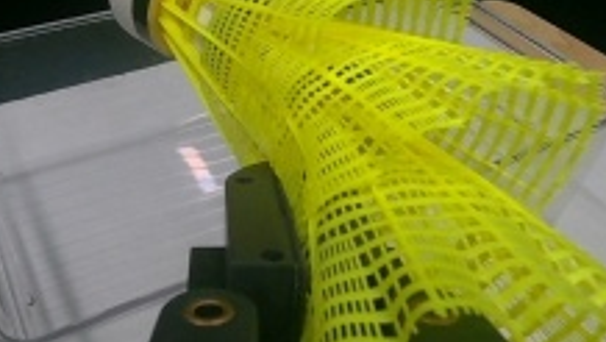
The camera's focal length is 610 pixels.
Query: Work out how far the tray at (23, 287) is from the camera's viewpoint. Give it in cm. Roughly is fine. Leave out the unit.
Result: 25
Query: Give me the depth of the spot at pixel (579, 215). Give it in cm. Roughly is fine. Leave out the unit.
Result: 33
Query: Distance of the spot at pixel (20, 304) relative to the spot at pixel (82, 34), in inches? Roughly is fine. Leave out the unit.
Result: 5
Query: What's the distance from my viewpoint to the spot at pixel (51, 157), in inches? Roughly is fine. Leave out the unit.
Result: 12
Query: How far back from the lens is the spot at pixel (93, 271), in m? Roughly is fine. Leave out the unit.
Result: 0.26
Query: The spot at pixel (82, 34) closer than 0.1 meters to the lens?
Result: No.
